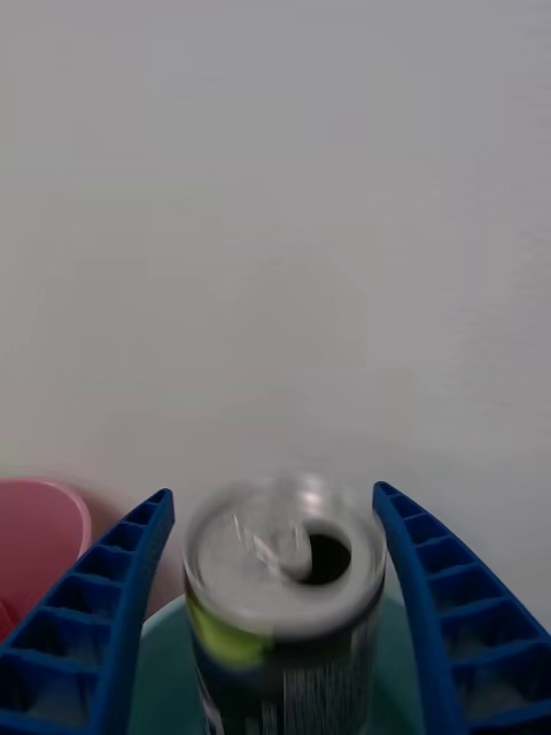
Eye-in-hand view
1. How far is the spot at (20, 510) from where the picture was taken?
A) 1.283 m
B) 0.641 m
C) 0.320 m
C)
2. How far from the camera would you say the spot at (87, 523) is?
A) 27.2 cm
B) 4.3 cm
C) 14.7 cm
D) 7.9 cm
A)
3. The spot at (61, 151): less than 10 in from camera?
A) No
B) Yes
B)
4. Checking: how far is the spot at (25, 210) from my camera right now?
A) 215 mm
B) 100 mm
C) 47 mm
A)
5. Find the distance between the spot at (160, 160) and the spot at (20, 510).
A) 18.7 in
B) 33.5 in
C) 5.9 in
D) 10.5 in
D)
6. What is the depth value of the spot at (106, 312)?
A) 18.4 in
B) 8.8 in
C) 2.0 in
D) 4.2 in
B)
